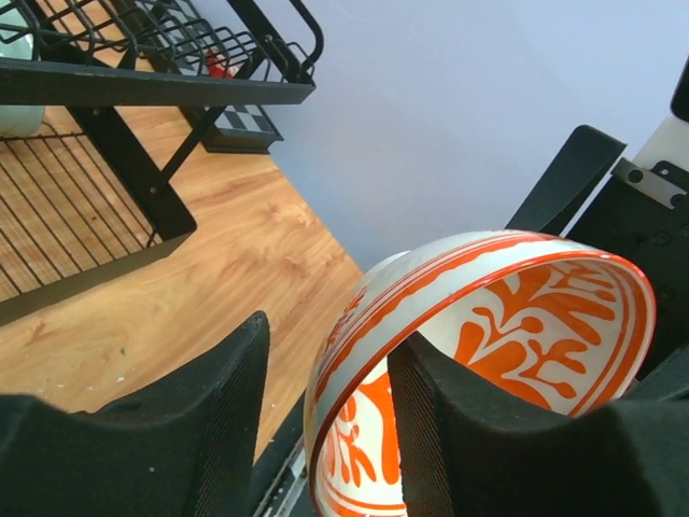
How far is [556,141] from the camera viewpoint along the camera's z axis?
689mm

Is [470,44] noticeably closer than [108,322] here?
No

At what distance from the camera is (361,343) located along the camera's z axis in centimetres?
11.3

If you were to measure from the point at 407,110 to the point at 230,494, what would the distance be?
28.29 inches

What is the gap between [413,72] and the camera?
72.3cm

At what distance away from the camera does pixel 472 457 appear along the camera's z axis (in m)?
0.061

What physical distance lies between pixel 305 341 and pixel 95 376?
0.269 meters

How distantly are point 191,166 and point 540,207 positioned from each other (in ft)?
1.655

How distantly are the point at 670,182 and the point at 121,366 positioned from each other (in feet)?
1.283

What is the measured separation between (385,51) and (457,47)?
0.108 meters

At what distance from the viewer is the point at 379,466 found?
162mm

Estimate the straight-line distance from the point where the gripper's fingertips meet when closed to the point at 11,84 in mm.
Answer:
131

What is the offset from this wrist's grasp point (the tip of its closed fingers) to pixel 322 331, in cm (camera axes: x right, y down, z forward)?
(-2.4, 7.8, 47.6)

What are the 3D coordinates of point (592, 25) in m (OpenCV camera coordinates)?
(0.332, -0.312, 0.631)

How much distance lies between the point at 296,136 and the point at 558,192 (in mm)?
657

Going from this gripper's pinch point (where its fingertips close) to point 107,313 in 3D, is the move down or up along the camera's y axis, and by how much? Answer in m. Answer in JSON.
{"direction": "down", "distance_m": 0.028}

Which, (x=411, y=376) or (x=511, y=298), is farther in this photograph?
(x=511, y=298)

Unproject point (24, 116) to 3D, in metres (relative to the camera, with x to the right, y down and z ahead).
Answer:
(-0.260, -0.115, 0.366)

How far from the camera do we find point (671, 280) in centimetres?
19.6

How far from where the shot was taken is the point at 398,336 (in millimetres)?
108

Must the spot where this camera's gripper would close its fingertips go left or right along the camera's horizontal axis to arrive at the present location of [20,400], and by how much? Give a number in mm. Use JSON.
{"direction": "left", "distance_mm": 19}

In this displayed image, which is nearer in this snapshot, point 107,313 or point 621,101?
point 107,313

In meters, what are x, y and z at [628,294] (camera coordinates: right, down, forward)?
(0.085, 0.011, 0.141)

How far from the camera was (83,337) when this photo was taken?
14.52 inches

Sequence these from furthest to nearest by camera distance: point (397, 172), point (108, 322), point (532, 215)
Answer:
point (397, 172) → point (108, 322) → point (532, 215)

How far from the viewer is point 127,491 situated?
0.173ft

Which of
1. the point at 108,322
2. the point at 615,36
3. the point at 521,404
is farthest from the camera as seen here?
the point at 615,36
